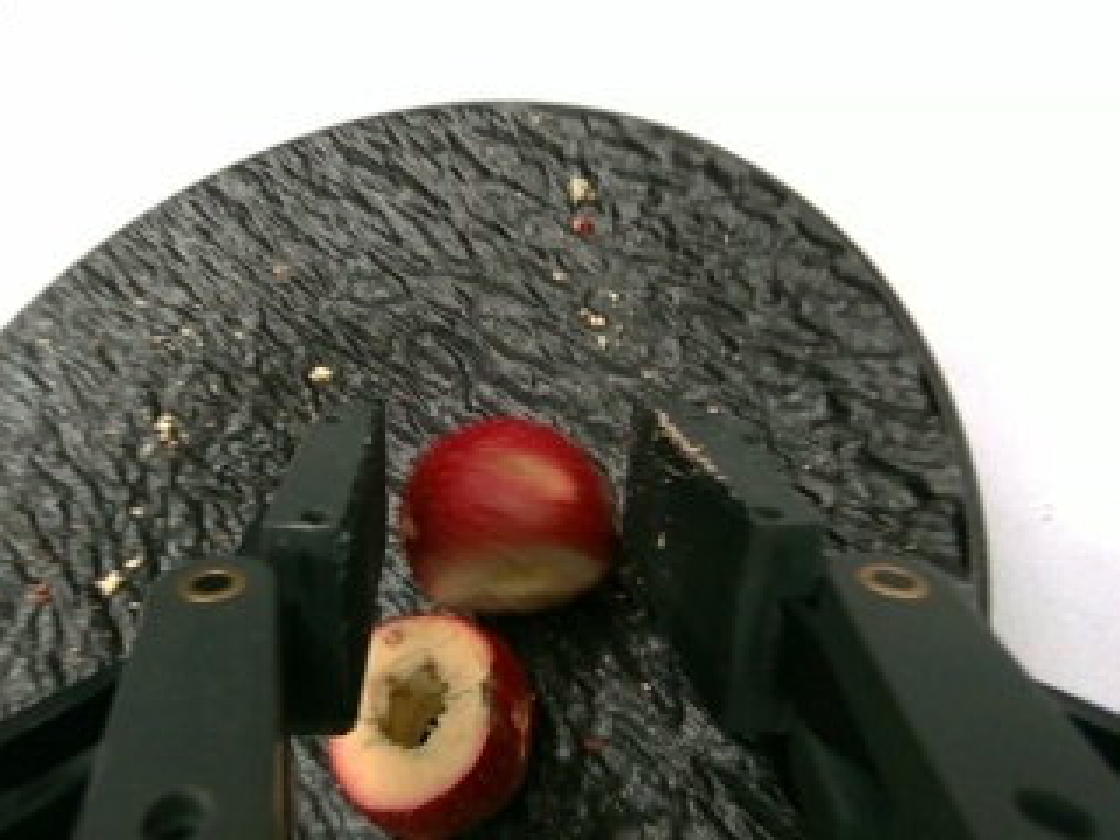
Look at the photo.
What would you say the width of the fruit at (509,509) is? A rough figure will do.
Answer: 1 inch
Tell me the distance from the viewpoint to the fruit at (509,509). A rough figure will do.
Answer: 4 inches
